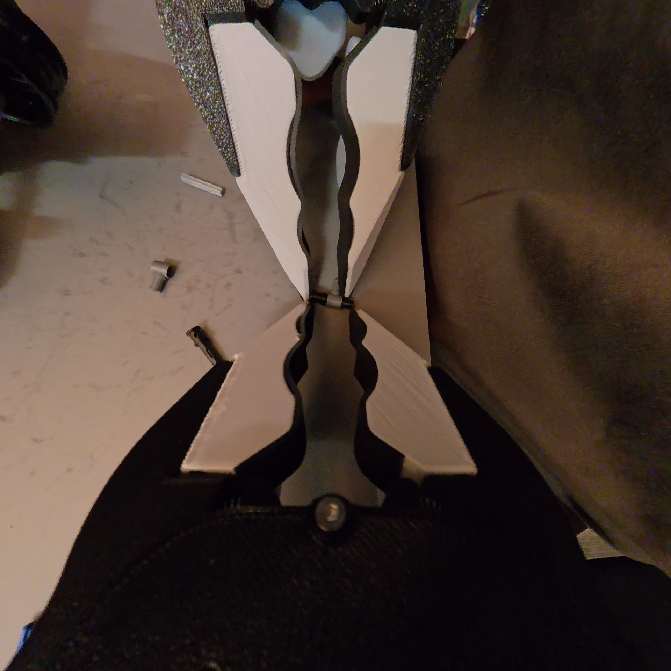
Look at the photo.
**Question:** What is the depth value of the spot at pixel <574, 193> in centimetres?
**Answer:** Around 13.1 centimeters.

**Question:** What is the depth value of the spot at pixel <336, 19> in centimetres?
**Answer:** Around 10.3 centimeters.

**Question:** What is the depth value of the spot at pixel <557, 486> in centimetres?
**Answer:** Around 16.2 centimeters.

